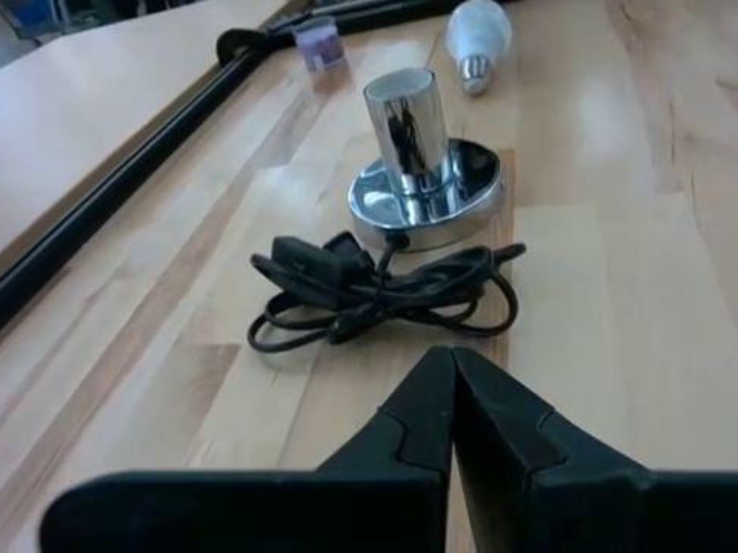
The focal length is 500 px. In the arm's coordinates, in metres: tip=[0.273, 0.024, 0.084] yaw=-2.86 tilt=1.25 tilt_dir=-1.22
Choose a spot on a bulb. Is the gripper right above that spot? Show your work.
Bulb: pixel (478, 33)
Spot straight below the gripper: (495, 547)
Offset right in the picture ≈ 0.047 m (measured in the arm's xy plane; from this camera angle, the point appears left of the landing spot)
Offset up in the picture ≈ 0.380 m
Picture right, in the arm's axes = (cos(yaw), sin(yaw)) = (cos(-2.86), sin(-2.86)) = (-0.961, -0.278)
Picture up, in the arm's axes = (-sin(yaw), cos(yaw)) = (0.278, -0.961)
Move = offset right × picture right + offset up × picture up = 0.047 × (-0.961, -0.278) + 0.380 × (0.278, -0.961) = (0.060, -0.378) m
Goal = tip + move = (0.273, 0.024) + (0.060, -0.378) = (0.333, -0.354) m
Length of the move = √(0.060² + (-0.378)²) = 0.383 m
Lined up (within 0.02 m)? 0.383 ≥ 0.02, so no
